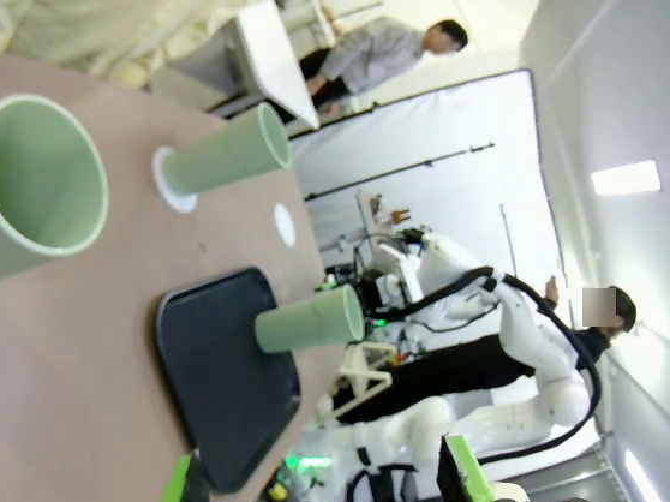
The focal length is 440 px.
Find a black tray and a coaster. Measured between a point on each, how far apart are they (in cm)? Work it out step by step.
Black tray: pixel (235, 393), depth ≈ 60.5 cm
Coaster: pixel (183, 203), depth ≈ 59.4 cm
Gap across the image ≈ 27.7 cm
Depth gap = 60.5 - 59.4 = 1.1 cm
Distance = √(gap across the image² + depth gap²) = √(27.7² + 1.1²) = 27.7 cm
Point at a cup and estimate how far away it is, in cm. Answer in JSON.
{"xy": [17, 203], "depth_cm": 23.5}
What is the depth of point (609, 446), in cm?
328.1
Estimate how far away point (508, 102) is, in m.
2.382
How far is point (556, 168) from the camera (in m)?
3.416
